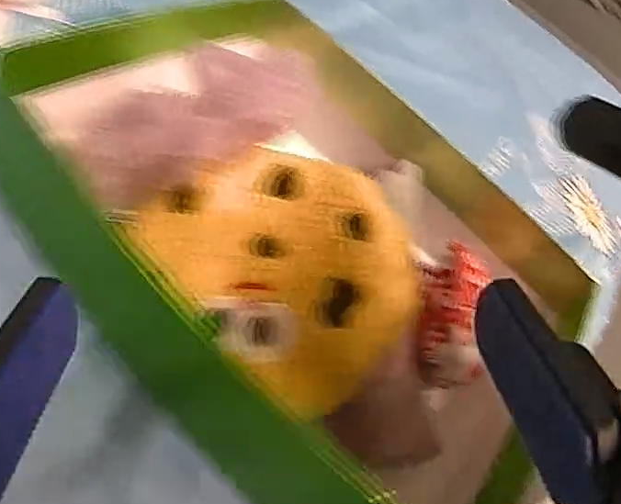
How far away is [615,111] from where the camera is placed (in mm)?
150

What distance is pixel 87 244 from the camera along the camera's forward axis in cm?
20.4

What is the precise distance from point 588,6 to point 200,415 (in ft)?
3.844

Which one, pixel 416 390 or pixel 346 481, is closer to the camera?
pixel 346 481

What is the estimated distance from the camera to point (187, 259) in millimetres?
235

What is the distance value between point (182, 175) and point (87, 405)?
0.355 ft

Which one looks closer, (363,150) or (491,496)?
(491,496)

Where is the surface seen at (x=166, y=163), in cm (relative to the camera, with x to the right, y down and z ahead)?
(-6.1, -3.6, 23.0)

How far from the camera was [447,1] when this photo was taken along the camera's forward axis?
0.621m

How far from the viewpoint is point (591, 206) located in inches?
18.34

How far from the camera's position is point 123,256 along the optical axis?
0.191 meters

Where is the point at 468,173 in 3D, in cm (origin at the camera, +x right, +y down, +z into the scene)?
(9.3, -4.4, 32.0)

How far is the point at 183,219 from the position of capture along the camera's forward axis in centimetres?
24.1

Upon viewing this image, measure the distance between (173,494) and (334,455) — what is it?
81 mm

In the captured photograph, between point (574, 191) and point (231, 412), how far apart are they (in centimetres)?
39.3

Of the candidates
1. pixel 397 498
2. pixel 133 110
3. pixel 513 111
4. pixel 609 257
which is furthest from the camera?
pixel 513 111

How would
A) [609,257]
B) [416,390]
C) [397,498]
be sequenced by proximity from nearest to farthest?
1. [397,498]
2. [416,390]
3. [609,257]

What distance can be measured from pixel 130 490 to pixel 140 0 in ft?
1.191

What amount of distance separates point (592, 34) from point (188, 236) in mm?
978

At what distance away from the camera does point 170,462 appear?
220 millimetres

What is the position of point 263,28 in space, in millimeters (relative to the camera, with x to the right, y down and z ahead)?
(-31, -148, 353)

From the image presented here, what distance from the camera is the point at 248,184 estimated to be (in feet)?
0.815
